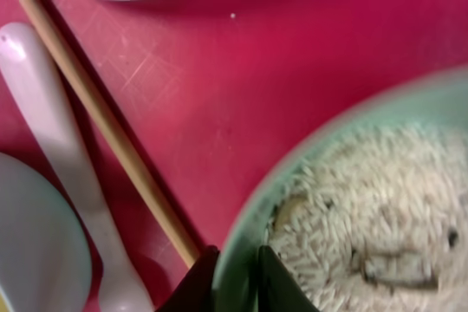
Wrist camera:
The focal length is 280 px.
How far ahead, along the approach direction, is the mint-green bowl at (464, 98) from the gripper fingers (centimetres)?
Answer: 1.4 cm.
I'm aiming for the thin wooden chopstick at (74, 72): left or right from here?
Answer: Left.
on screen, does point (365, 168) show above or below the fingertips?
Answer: Above.
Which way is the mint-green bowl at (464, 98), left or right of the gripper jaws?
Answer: Right.
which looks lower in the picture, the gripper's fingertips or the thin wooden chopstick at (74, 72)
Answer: The gripper's fingertips.
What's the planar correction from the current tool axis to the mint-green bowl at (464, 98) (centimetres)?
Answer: Right: 7.0 cm, up: 5.1 cm.
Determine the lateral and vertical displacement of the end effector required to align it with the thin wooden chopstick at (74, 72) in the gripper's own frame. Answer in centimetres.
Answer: Left: 6.1 cm, up: 5.6 cm.
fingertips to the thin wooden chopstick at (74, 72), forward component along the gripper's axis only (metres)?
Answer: 0.034 m.
